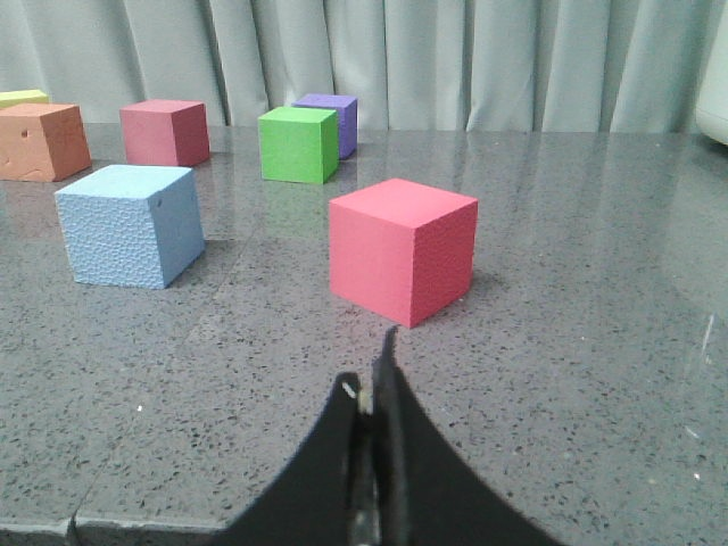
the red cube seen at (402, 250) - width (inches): 3
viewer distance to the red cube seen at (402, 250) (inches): 11
